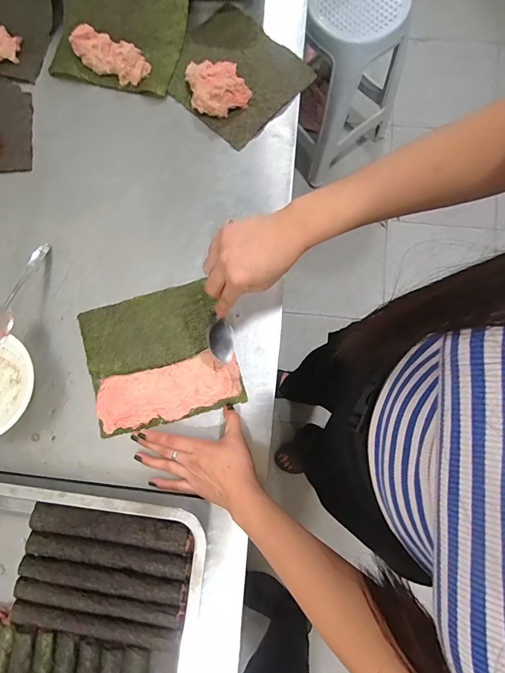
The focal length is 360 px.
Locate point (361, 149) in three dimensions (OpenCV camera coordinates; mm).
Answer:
(415, -726, 1537)

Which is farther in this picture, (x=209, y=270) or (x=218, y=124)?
(x=218, y=124)

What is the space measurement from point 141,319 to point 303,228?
0.257 meters

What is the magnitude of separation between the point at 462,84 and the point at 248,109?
1518 mm

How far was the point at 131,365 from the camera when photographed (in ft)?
1.577

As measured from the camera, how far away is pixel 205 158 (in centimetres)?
56.0

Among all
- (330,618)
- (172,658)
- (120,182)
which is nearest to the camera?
(330,618)

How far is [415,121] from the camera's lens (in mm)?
1665

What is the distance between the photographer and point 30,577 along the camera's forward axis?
38.9 centimetres

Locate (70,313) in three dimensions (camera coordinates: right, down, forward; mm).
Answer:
(-261, -31, 496)

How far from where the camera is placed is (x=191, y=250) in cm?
52.6

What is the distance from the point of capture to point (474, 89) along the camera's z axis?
1652 millimetres

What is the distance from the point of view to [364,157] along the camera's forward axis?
1554mm

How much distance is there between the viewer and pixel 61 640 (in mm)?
377

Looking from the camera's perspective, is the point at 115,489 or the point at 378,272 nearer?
the point at 115,489

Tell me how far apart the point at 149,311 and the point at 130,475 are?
222 mm

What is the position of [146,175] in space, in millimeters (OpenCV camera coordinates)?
(-161, -236, 543)

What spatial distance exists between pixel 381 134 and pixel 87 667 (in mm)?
1741

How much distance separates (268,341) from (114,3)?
0.575m

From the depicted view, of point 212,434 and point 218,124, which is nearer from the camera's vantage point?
point 212,434

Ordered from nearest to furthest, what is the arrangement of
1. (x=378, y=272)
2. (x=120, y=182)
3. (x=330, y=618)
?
(x=330, y=618) → (x=120, y=182) → (x=378, y=272)

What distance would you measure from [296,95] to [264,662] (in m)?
1.048

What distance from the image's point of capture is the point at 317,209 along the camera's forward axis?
0.357 metres
